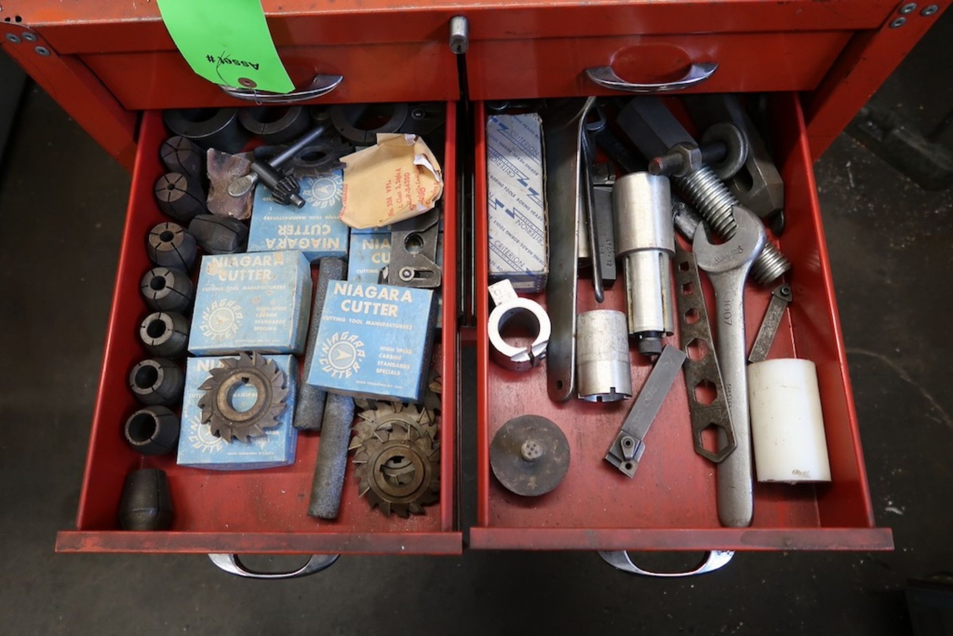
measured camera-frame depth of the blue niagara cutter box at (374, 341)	554 millimetres
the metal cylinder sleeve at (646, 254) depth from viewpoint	585 millimetres
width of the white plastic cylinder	50 millimetres
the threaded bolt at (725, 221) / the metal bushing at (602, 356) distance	146 millimetres
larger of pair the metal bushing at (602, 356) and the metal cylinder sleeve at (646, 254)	The metal cylinder sleeve
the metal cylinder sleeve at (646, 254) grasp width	41 millimetres
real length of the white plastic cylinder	87 millimetres
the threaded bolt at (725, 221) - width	29 millimetres
